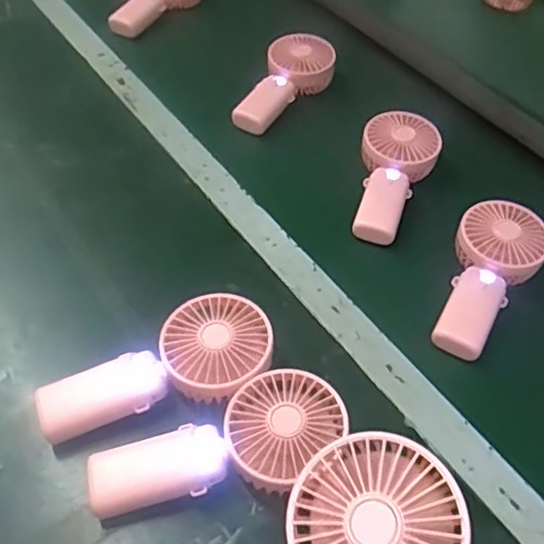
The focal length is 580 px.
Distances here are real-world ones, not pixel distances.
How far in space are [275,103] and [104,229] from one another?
272 mm

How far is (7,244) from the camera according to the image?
1.922 feet

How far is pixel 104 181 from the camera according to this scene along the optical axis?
0.632m

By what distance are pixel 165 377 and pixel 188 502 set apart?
0.308 ft

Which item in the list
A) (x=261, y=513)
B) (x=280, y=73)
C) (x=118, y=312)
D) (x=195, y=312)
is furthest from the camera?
(x=280, y=73)

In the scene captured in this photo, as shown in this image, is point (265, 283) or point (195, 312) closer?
point (195, 312)

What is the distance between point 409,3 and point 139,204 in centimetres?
90.5

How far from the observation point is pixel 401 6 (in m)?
1.258

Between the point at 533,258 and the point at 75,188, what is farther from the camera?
the point at 75,188

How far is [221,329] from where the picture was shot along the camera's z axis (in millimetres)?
460

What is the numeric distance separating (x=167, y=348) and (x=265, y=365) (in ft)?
0.253

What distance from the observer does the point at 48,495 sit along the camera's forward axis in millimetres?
415

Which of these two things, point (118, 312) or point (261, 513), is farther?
point (118, 312)

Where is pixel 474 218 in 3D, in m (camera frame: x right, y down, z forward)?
(0.203, -0.053, 0.579)

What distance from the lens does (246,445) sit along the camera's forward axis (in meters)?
0.403

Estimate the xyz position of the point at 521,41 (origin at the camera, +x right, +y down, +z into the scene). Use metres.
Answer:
(0.480, -0.442, 1.116)

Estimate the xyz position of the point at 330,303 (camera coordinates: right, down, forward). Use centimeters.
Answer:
(5.5, 3.0, 54.2)

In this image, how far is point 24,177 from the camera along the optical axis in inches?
25.14

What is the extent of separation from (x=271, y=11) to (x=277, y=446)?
831 millimetres

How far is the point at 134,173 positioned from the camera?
25.23 inches

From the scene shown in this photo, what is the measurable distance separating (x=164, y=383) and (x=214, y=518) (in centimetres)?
10.6

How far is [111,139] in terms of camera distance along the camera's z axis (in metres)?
0.665

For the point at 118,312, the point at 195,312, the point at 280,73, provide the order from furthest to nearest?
the point at 280,73 → the point at 118,312 → the point at 195,312
